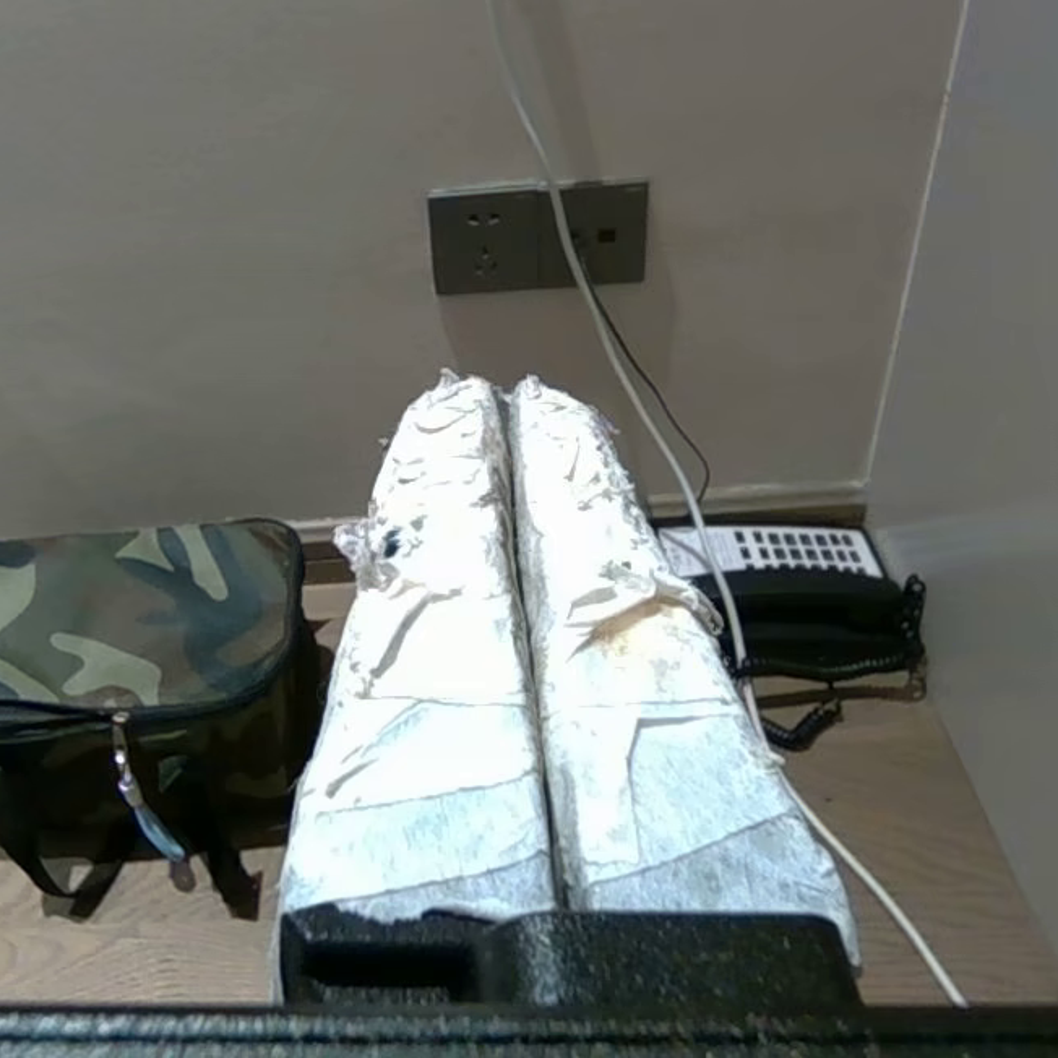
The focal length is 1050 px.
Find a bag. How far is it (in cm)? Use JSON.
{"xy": [101, 695], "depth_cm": 76.7}
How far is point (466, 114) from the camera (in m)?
0.783
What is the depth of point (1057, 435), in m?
0.664
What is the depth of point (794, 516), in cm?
101.6
